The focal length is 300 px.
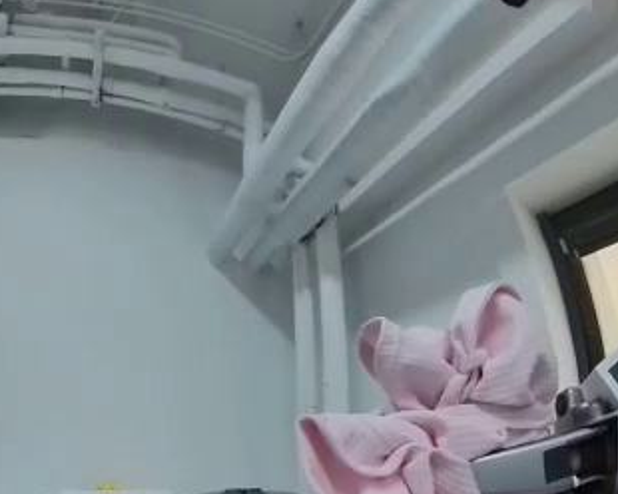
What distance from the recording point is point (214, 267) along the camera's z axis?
4.932 ft

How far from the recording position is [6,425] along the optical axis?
2.124 feet

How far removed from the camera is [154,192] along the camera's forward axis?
4.997 feet

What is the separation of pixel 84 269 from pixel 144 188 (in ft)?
1.856

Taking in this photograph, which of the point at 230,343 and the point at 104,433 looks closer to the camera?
the point at 104,433

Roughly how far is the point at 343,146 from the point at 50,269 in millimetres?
1324

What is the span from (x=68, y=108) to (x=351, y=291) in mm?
1960

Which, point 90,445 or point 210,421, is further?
point 210,421

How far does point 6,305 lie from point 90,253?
17.55 inches

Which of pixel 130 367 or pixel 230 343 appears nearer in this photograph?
pixel 130 367

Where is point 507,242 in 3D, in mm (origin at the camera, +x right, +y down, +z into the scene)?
(714, -51, 1062)

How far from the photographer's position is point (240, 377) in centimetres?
130.2

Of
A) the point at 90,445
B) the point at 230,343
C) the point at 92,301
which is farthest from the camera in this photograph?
the point at 230,343

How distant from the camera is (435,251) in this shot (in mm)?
1284

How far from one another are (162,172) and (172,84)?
536 mm

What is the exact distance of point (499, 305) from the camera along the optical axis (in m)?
0.209

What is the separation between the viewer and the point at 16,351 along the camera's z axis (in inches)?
31.79

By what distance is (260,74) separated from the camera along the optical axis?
5.394ft

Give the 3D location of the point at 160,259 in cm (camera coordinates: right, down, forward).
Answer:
(-71.1, 3.5, 136.0)

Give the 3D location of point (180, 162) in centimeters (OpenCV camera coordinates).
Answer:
(-72.5, -52.9, 171.1)

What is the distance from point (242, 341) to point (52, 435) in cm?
96.4

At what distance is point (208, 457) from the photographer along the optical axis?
1.038 meters

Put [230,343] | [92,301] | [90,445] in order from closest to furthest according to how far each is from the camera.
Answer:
[90,445] → [92,301] → [230,343]
